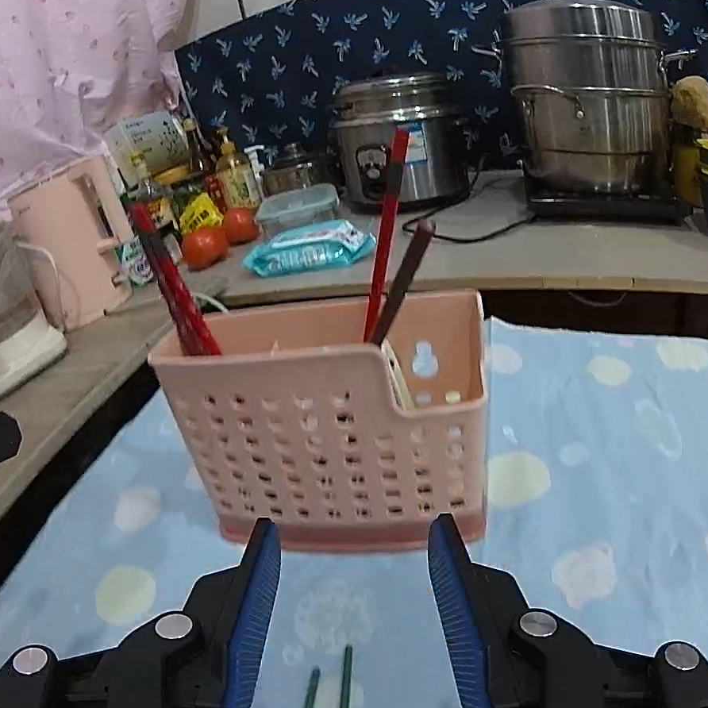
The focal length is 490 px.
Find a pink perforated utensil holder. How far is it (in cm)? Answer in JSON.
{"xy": [295, 430], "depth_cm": 26.4}
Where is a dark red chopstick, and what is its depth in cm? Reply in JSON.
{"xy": [401, 132], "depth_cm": 23.3}
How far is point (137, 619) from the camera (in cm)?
29.2
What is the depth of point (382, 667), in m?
0.24
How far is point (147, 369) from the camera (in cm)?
57.1
